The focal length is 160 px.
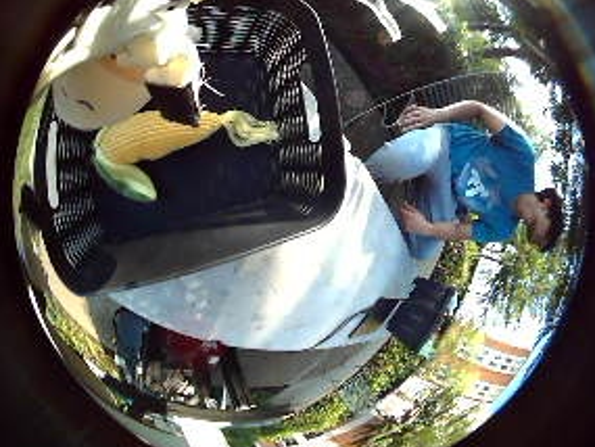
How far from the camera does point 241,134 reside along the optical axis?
0.200 m

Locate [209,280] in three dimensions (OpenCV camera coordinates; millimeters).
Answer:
(-162, 113, 269)

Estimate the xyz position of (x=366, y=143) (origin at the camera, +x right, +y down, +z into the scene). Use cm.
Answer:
(54.6, -60.7, 105.1)

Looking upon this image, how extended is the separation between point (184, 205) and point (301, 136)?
0.672ft

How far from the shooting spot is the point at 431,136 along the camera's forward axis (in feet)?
1.170

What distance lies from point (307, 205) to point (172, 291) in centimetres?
29.9

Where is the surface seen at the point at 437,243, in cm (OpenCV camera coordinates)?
(69.0, 13.0, 61.8)

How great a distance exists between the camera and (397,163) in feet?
1.381

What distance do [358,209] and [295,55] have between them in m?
0.371

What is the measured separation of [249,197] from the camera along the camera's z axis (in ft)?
0.839

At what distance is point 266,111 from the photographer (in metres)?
0.221

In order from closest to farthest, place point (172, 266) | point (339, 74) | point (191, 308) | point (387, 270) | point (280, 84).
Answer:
point (172, 266) < point (280, 84) < point (191, 308) < point (387, 270) < point (339, 74)

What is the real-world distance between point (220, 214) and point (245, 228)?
82 millimetres

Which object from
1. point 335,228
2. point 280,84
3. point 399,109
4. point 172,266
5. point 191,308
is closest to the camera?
point 172,266

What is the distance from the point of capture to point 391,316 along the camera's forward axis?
95.8 cm

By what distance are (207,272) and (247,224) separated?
0.161m

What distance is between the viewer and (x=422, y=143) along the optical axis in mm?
355

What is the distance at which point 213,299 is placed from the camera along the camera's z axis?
0.285m

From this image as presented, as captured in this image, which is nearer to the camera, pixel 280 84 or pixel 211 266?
pixel 211 266

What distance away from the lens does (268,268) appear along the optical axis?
31.8 centimetres

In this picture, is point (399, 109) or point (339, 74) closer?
point (339, 74)

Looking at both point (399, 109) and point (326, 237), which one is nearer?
point (326, 237)

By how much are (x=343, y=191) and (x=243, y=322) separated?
373 millimetres
